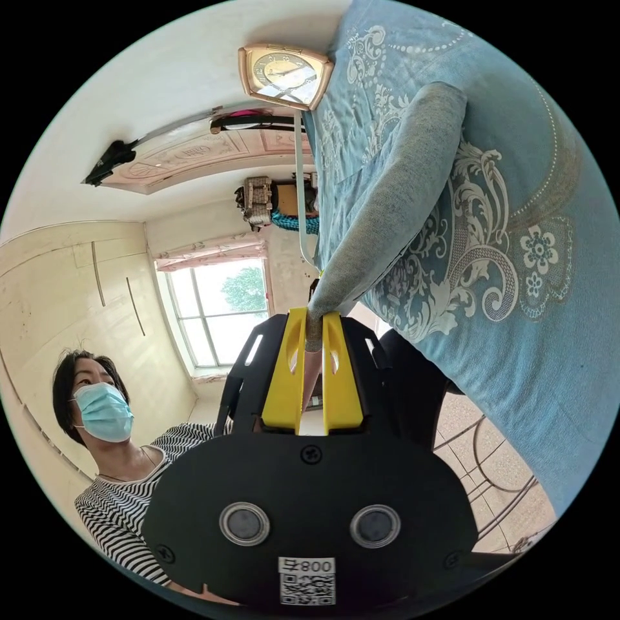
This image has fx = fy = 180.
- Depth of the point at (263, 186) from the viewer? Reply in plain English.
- Measured from the camera, the point at (263, 186) is 6.0 ft away.
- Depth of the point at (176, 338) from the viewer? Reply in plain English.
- Measured from the camera, the point at (176, 338) is 11.1 ft away.
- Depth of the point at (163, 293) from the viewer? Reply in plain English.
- Measured from the camera, the point at (163, 293) is 10.0 ft away.
